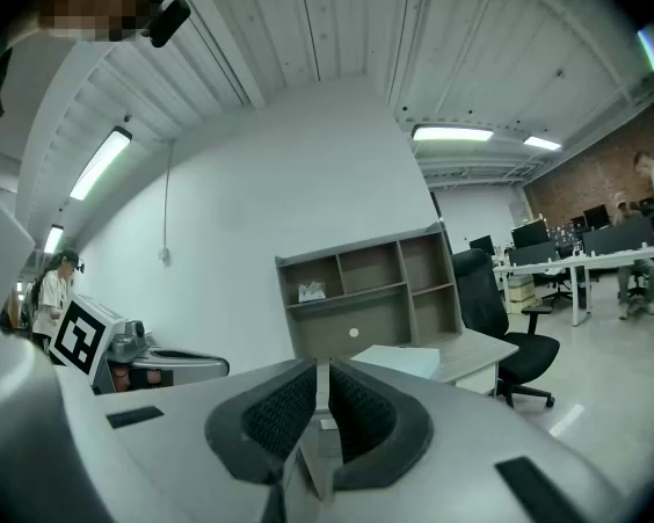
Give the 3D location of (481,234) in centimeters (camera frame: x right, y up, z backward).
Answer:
(368.6, 68.2, -342.4)

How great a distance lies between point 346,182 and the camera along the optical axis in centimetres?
104.3

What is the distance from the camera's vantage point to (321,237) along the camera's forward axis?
3.322ft

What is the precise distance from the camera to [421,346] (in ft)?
2.57

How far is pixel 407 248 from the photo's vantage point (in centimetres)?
96.4

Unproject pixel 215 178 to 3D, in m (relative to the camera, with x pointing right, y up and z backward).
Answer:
(-0.850, 0.654, -1.144)

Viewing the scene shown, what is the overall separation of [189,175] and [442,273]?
199.8 centimetres

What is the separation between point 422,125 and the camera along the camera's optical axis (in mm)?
1487

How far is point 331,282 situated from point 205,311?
881mm

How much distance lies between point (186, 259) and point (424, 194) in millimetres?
1706

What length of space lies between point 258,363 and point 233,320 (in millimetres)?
314

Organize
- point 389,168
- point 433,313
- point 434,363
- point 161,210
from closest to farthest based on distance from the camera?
point 434,363 < point 433,313 < point 389,168 < point 161,210

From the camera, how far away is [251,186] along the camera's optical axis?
1.10 metres

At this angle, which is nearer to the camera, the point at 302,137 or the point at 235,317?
the point at 235,317

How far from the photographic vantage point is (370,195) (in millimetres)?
1021

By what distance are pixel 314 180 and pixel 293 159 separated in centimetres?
23.4

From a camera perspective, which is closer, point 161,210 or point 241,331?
point 241,331

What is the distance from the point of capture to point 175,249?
1.10m

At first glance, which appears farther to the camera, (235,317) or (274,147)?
(274,147)

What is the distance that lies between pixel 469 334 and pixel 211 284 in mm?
1562

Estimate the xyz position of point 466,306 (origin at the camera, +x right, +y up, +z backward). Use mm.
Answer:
(1038, -320, -1084)

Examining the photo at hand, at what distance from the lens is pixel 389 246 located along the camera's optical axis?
92.5 cm

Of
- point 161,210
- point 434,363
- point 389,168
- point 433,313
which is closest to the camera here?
point 434,363
